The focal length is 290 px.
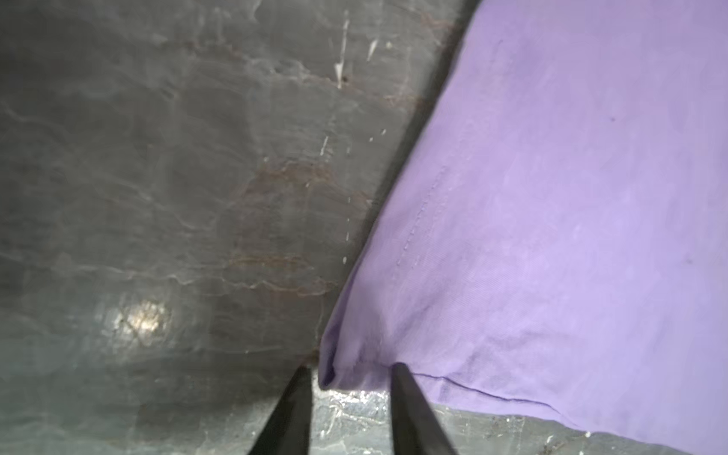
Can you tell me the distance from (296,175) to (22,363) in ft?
0.281

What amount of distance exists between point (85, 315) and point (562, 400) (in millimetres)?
192

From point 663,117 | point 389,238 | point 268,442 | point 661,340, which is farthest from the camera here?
point 661,340

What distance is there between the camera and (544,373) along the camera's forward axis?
133 millimetres

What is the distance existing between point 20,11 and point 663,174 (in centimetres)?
22.3

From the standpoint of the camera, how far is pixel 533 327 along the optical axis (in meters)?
0.124

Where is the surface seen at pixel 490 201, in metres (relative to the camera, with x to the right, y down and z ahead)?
(0.045, -0.009, 0.105)

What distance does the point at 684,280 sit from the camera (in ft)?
0.510

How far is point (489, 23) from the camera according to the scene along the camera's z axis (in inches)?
3.80

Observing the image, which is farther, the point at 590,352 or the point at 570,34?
the point at 590,352

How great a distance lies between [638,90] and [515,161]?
6.3 centimetres

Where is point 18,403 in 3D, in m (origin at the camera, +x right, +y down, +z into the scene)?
(-0.092, 0.044, 0.073)

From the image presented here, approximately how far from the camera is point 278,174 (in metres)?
0.086

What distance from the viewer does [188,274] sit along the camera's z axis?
8.2 centimetres

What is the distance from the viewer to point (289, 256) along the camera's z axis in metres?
0.090

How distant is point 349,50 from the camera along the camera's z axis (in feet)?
0.284

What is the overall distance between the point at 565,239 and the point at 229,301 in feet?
0.420

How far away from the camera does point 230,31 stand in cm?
7.6

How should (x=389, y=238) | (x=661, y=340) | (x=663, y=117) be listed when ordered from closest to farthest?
(x=389, y=238)
(x=663, y=117)
(x=661, y=340)

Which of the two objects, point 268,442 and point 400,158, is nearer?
point 268,442

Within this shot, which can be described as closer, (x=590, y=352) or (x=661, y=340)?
(x=590, y=352)

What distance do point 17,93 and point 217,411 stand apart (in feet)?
0.312

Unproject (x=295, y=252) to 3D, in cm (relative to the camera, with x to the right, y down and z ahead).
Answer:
(-2.2, 0.7, 9.1)
